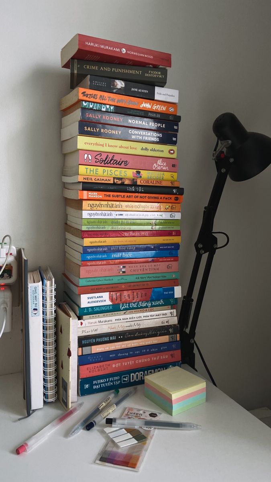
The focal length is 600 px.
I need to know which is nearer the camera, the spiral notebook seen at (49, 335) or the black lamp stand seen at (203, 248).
the spiral notebook
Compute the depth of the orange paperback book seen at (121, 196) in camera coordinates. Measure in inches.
39.7 inches
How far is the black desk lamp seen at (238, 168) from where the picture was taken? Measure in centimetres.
109.3 centimetres
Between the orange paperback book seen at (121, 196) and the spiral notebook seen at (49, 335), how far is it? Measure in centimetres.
25.6 centimetres
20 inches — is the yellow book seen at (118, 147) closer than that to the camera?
no
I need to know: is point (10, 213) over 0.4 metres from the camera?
yes
